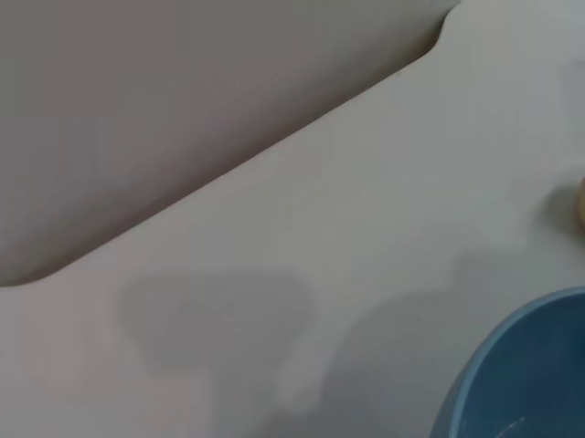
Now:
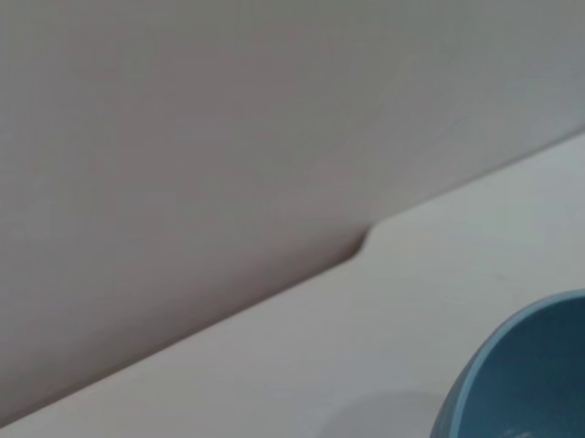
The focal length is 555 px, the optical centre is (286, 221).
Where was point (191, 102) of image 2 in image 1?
out of view
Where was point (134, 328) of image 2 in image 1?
[209, 146]
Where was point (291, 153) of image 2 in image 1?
out of view
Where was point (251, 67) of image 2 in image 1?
out of view
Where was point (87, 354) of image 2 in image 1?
[169, 173]
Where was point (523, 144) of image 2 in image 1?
out of view
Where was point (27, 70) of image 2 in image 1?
out of view
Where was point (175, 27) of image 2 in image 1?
out of view
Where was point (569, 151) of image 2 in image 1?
out of view
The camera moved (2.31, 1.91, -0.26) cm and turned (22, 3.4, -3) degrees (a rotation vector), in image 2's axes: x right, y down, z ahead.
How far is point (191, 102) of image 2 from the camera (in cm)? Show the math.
Match in image 1: out of view, so can't triangulate
Estimated depth ≈ 28.1 cm
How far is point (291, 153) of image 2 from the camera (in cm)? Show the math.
Match in image 1: out of view, so can't triangulate
Estimated depth ≈ 35.1 cm
